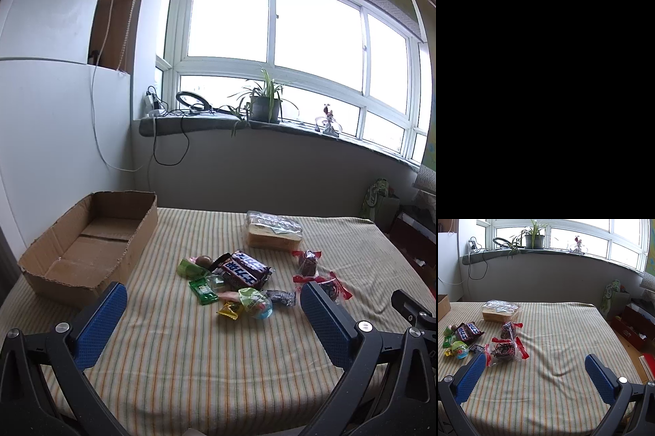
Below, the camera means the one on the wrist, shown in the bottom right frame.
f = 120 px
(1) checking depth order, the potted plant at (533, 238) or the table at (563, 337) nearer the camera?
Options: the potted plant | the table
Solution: the table
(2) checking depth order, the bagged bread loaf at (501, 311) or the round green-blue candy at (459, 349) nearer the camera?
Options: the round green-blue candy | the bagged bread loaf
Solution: the round green-blue candy
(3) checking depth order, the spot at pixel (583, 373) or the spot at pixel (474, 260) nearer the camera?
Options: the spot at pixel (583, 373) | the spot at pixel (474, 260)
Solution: the spot at pixel (583, 373)
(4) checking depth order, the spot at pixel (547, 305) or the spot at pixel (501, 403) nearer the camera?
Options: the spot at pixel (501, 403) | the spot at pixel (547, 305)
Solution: the spot at pixel (501, 403)
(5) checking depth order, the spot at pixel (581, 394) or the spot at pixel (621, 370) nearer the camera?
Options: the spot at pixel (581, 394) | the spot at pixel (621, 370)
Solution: the spot at pixel (581, 394)
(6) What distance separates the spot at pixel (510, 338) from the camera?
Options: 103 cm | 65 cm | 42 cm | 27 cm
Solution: 27 cm
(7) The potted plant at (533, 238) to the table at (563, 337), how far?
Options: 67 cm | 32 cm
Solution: 67 cm
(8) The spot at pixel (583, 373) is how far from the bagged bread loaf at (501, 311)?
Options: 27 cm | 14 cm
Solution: 27 cm
